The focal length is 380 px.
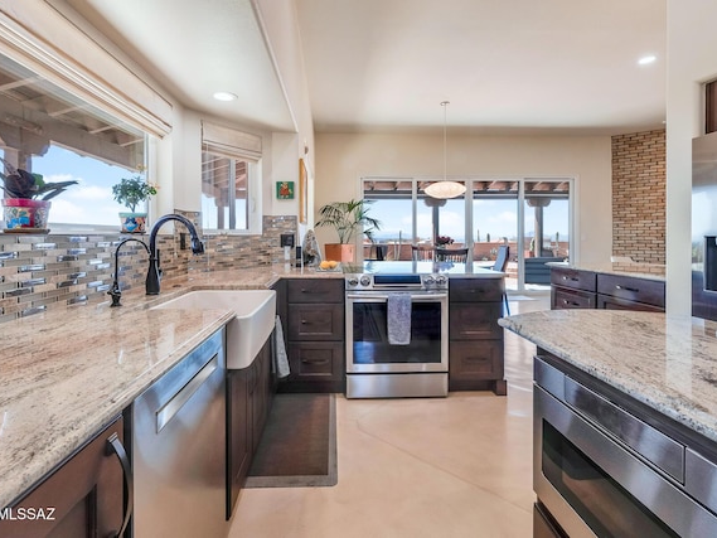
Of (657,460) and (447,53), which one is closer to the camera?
(657,460)

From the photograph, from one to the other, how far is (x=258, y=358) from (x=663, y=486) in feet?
5.39

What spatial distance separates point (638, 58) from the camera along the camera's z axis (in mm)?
4196

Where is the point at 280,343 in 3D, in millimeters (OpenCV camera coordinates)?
(-502, 475, 2429)

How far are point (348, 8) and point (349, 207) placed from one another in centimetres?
317

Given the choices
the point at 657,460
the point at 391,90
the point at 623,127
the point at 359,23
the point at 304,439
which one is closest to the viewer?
the point at 657,460

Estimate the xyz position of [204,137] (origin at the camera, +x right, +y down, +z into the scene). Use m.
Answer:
(-1.17, -0.99, 2.86)

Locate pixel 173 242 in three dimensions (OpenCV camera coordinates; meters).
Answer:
(-1.25, -0.18, 2.54)

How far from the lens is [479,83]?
4762 millimetres

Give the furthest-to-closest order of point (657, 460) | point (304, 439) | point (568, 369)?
point (304, 439) > point (568, 369) > point (657, 460)

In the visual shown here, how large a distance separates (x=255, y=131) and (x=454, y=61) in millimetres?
2370

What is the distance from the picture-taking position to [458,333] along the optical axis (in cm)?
282

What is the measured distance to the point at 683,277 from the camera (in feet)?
6.43

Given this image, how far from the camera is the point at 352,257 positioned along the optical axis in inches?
215

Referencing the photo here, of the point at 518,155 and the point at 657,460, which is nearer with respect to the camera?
the point at 657,460

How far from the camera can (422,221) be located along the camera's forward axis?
713cm

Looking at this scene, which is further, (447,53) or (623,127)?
(623,127)

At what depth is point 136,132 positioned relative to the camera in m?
2.22

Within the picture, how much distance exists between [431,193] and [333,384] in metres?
3.88

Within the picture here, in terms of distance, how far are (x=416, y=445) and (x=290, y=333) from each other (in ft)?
3.73

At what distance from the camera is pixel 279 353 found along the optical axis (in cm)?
240

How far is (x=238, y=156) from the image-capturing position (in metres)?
3.24

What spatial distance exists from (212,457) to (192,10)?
1714 mm
